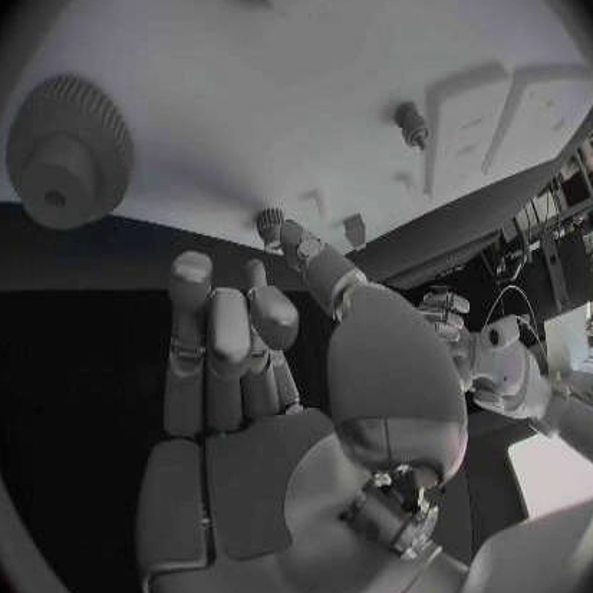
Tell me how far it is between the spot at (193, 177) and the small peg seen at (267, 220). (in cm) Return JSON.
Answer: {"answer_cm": 5.6}
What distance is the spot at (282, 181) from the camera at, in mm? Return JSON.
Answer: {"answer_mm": 111}
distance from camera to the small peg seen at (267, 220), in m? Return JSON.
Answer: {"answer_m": 0.130}
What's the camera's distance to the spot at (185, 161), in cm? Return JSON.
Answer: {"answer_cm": 7.5}
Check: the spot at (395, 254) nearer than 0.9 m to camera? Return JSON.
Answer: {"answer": true}
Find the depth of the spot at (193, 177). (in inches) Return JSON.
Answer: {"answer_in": 3.4}
